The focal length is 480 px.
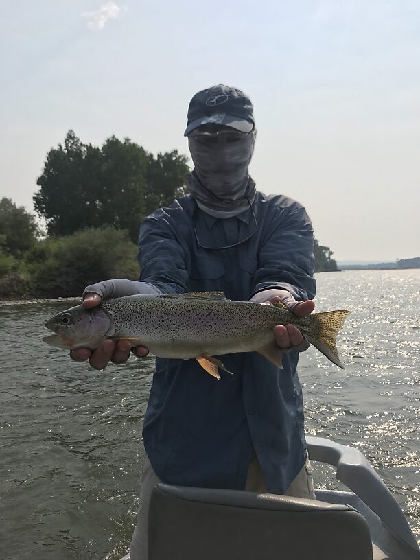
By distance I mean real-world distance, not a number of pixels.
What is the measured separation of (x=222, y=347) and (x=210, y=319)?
7.9 inches

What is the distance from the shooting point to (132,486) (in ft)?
25.7

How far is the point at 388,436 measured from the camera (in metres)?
10.1

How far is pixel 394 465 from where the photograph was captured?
341 inches

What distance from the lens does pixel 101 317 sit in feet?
9.71

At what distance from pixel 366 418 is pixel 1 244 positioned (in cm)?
4578

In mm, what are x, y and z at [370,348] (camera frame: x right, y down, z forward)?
(7067, 3029, 20891)

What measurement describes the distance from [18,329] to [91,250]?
81.2 ft

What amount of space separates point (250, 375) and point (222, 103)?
5.66 ft

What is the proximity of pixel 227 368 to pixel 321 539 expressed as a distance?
3.55ft

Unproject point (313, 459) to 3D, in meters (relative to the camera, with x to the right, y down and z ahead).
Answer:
(0.97, 1.68, 4.46)

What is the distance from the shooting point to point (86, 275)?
1949 inches

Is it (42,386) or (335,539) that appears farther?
(42,386)

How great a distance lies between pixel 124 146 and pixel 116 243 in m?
23.9

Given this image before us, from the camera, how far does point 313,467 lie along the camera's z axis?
819 centimetres

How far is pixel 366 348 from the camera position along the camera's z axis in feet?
68.5

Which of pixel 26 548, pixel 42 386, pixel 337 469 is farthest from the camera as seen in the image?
pixel 42 386

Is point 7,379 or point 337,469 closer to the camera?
point 337,469

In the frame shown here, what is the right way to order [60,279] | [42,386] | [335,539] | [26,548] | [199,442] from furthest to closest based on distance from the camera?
[60,279] > [42,386] > [26,548] > [199,442] > [335,539]

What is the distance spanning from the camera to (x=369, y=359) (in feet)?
60.5

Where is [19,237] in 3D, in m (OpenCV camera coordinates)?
(-20.70, -4.66, 51.72)

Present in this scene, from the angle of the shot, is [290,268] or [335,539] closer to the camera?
[335,539]

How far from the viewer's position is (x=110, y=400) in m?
12.6
